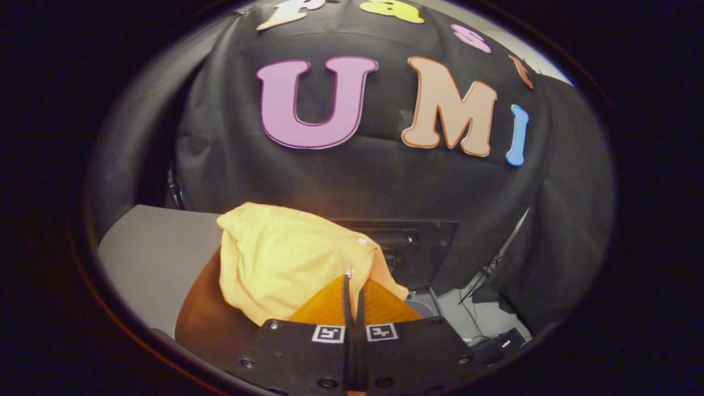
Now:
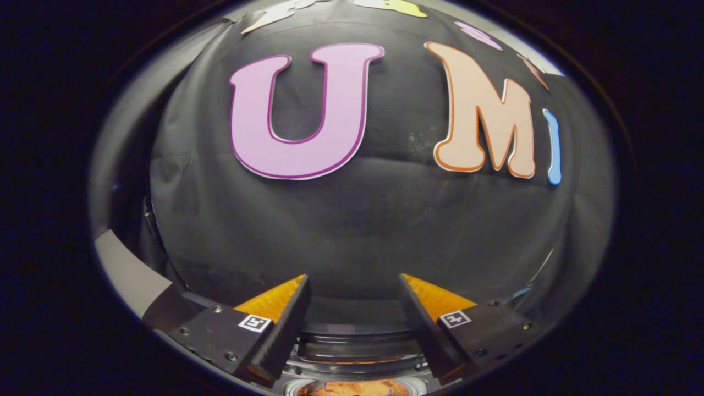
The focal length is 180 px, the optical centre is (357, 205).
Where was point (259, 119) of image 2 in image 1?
[287, 109]
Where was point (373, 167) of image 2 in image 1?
[363, 142]
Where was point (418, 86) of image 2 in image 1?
[398, 90]
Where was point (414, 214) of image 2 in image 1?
[390, 174]
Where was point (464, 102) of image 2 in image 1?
[428, 102]
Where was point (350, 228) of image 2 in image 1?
[348, 182]
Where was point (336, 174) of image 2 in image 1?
[340, 146]
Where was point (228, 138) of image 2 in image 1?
[258, 120]
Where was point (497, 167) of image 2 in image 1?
[450, 146]
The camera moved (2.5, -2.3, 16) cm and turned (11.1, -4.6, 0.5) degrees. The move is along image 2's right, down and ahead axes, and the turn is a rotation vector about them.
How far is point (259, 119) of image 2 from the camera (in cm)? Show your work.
Match in image 1: (287, 109)
Lens distortion: too large to triangulate
Estimated depth ~ 23.7 cm
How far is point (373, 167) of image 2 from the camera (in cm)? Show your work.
Match in image 1: (363, 142)
Lens distortion: too large to triangulate
Estimated depth ~ 26.8 cm
